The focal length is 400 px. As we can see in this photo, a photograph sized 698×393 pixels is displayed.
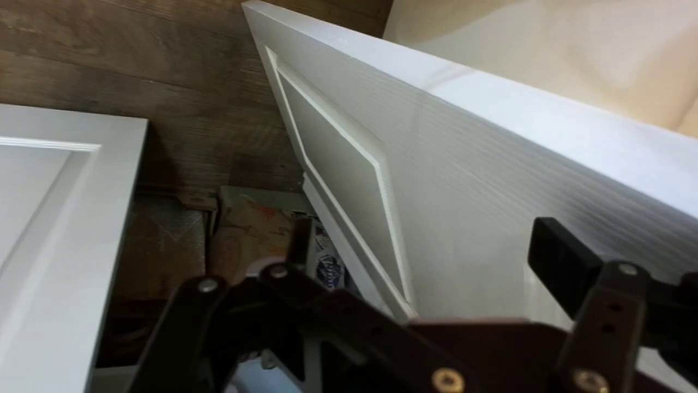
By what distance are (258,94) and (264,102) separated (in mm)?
30

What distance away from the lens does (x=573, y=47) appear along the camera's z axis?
619 millimetres

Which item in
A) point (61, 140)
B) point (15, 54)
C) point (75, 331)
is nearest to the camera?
point (75, 331)

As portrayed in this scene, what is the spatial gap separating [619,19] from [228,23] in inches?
34.23

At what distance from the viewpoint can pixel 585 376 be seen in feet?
0.23

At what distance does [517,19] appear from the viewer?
0.73 metres

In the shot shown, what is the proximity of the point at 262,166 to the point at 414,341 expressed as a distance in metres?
1.22

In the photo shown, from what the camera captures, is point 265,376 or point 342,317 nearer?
point 342,317

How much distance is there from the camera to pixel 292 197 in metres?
1.31

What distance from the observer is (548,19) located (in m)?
0.67

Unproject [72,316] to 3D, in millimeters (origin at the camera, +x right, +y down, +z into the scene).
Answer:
(-300, 128, 431)

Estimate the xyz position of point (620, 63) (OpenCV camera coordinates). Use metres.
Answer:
(0.370, -0.185, 0.550)

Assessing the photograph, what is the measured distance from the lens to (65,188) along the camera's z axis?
66.7 cm

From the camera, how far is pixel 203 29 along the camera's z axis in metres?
1.02

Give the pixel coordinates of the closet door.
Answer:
(469, 180)

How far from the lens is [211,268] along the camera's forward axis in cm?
99.3

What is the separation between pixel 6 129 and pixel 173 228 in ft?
1.34

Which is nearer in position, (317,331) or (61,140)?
(317,331)
